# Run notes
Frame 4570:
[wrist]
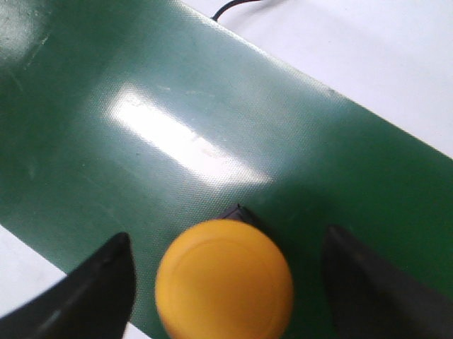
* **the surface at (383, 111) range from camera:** 23.8 centimeters
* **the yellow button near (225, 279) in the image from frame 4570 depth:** 8.9 centimeters
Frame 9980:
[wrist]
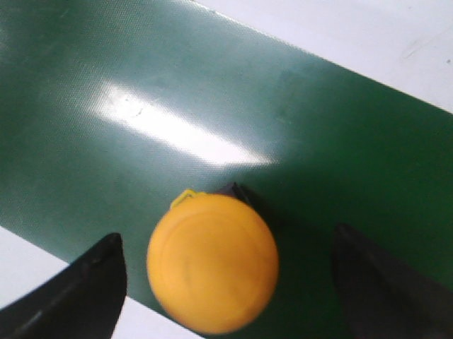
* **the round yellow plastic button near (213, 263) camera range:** 9.4 centimeters
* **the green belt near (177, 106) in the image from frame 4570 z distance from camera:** 17.5 centimeters
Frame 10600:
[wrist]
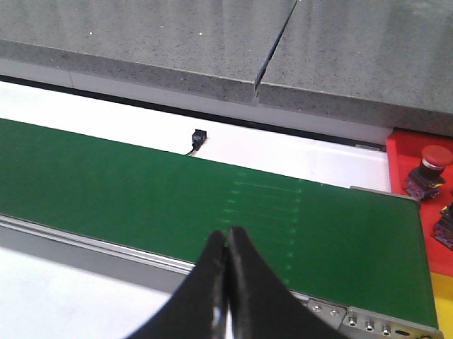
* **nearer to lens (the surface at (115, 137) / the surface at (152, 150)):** the surface at (152, 150)
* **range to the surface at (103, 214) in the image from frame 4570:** 17.3 centimeters
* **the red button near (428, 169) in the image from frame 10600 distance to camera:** 45.7 centimeters
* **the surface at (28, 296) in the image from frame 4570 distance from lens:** 24.5 centimeters
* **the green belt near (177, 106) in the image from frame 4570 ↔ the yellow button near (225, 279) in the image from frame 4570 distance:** 10.7 centimeters
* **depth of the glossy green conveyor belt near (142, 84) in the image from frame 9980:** 17.8 centimeters
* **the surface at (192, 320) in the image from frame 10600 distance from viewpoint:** 6.5 centimeters
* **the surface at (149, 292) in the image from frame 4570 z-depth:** 16.8 centimeters
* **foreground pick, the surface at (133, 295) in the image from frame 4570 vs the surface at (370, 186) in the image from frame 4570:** the surface at (133, 295) in the image from frame 4570
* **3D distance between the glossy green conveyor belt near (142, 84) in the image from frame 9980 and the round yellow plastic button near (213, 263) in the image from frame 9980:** 11.3 centimeters
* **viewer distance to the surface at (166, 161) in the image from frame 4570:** 17.3 centimeters
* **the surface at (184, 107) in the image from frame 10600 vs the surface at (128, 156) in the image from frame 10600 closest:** the surface at (128, 156) in the image from frame 10600
